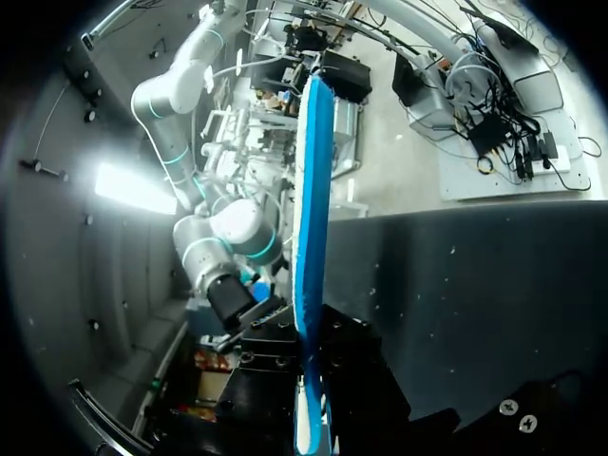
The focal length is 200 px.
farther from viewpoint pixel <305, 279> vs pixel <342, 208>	Pixel <342, 208>.
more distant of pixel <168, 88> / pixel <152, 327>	Pixel <152, 327>.
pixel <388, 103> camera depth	135 cm.
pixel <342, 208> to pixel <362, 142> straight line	68 cm.
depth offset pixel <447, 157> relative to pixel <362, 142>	-99 cm.
